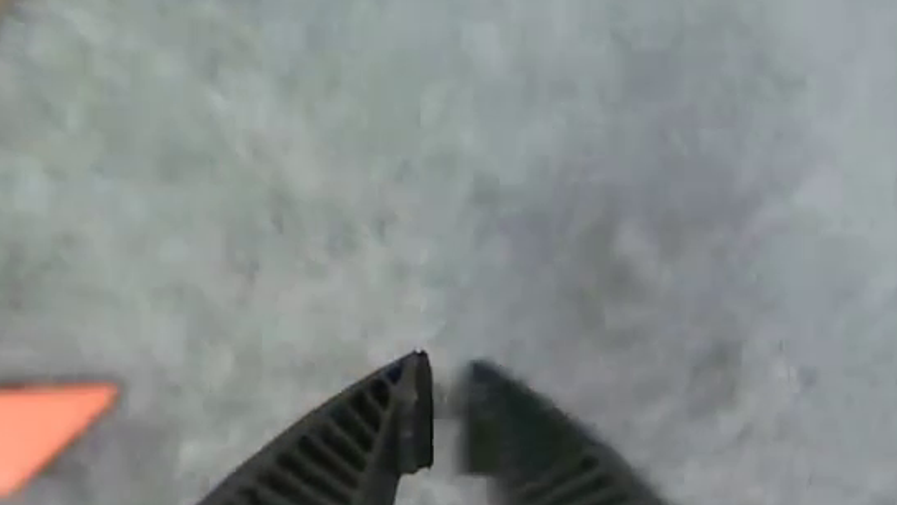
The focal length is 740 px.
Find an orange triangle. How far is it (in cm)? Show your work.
Location: (2, 433)
Edges: (28, 388), (32, 476)
Span in pixels = sqrt((32 - 28)**2 + (476 - 388)**2) = 88 px
Physical span ~ 2.4 cm
Distance = focal length * physical span / span in pixels = 740 * 2.4 / 88 = 20.2 cm
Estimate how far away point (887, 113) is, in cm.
29.3
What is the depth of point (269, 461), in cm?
9.8
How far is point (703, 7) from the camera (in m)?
0.27
